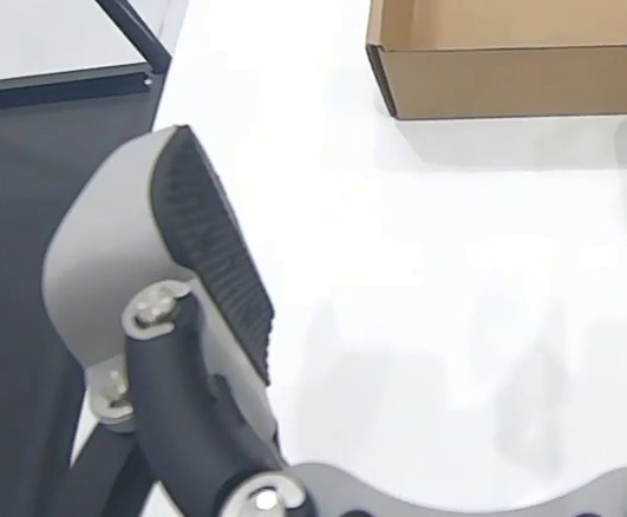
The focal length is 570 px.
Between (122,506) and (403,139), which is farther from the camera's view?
(403,139)

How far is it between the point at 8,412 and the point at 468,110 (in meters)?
0.411

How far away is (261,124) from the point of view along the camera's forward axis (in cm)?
35.8

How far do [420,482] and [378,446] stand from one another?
0.024 meters

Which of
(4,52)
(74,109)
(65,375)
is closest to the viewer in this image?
(65,375)

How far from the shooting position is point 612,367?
0.258 metres

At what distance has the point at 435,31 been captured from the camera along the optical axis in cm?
34.8

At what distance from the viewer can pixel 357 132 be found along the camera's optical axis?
0.337 metres

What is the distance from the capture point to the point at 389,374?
0.945ft

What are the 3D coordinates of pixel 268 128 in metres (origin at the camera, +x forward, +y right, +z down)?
(0.355, -0.028, -0.080)

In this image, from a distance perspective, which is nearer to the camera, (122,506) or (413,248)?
(122,506)

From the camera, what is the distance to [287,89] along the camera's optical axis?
0.361m

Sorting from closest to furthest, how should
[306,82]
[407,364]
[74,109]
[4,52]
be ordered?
[407,364] < [306,82] < [74,109] < [4,52]

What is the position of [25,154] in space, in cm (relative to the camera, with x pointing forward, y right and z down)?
(61.8, -28.5, -10.6)

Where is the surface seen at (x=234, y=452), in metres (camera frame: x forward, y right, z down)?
(0.080, -0.010, 0.024)

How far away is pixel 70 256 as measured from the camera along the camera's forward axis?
0.321 ft

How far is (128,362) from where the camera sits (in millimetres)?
92

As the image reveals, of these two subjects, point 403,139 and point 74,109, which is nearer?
point 403,139

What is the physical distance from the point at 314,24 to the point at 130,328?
0.328 m

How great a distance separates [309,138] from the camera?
1.132 ft

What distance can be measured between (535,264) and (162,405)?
23.9 cm

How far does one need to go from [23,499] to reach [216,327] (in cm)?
43.8
